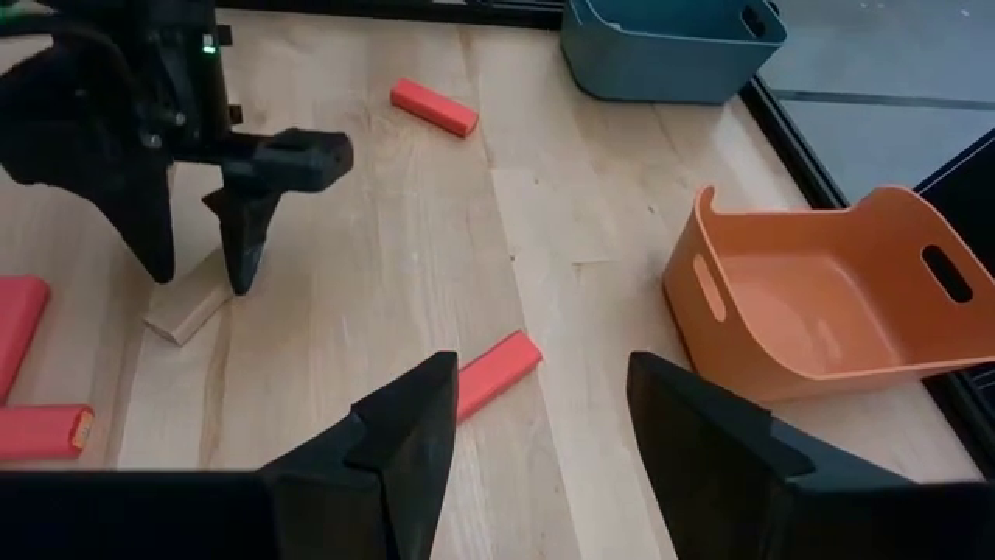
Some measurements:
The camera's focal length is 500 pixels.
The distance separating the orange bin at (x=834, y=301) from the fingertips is 39.2 centimeters.
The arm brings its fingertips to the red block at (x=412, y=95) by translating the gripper 8.7 centimeters left, 5.4 centimeters up and 35.9 centimeters forward.
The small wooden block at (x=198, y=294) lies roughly 28.1 centimeters from the fingertips.
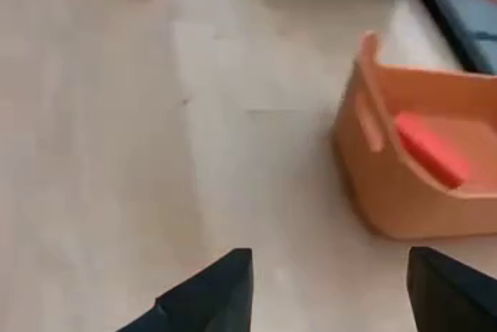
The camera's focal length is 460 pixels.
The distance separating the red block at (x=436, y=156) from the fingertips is 28.8 centimeters.
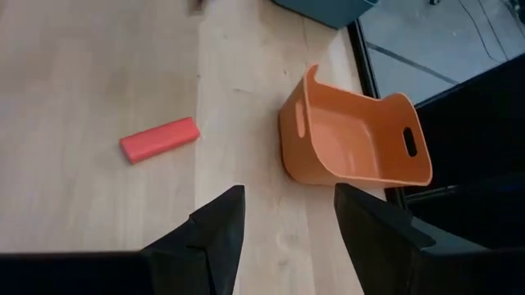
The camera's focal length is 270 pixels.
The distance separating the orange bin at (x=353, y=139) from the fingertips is 33.8 centimeters.
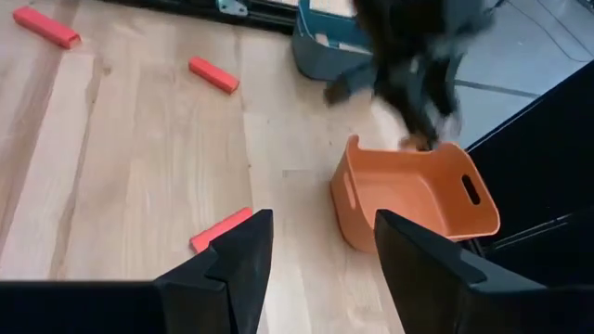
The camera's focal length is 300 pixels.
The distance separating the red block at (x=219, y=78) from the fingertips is 39.0 centimeters.
